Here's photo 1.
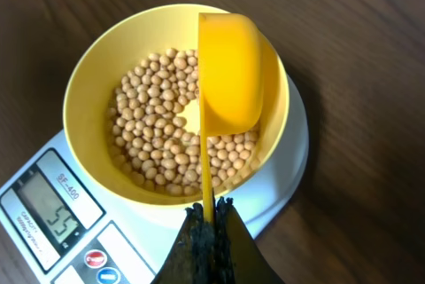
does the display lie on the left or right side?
Left.

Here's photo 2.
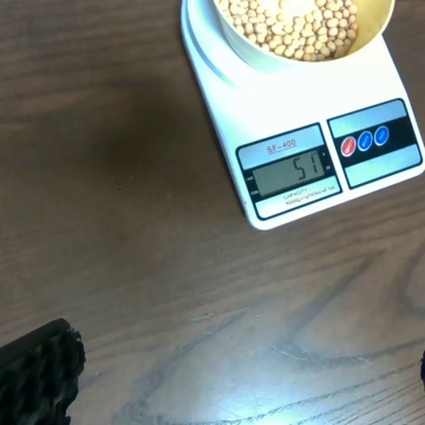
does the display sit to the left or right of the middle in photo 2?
Right.

